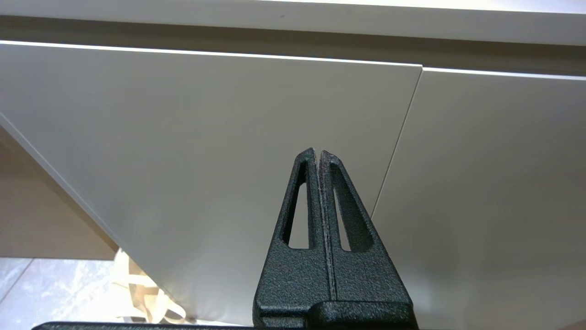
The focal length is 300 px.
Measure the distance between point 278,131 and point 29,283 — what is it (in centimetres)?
121.0

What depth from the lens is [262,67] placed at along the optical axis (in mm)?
299

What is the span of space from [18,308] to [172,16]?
4.037 ft

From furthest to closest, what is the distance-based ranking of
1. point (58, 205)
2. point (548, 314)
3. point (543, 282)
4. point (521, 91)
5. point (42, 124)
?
point (58, 205) > point (548, 314) > point (543, 282) > point (42, 124) > point (521, 91)

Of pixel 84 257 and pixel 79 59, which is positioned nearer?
pixel 79 59

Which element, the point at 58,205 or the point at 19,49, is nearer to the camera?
the point at 19,49

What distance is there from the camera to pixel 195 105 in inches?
13.76

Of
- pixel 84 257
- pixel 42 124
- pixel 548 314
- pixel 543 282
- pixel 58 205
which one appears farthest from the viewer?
pixel 84 257

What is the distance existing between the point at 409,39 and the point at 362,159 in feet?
0.52

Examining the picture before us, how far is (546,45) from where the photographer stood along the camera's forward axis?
0.25 meters

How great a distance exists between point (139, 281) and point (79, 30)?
2.442ft

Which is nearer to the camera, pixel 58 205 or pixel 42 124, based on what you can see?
pixel 42 124

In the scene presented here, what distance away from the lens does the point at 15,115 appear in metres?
0.41

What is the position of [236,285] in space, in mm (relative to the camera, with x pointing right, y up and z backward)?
(-152, -311, -791)

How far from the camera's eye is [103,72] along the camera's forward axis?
0.33 metres

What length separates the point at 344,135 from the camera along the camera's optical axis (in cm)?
35.4

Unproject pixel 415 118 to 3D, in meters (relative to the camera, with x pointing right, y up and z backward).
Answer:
(0.131, 0.055, -0.319)

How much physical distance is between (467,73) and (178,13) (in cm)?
27.1

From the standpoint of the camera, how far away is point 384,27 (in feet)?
0.83

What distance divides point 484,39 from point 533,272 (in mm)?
496

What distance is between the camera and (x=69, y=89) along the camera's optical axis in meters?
0.36

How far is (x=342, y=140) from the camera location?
1.185ft

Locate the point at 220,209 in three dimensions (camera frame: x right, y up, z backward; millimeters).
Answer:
(-128, -71, -522)
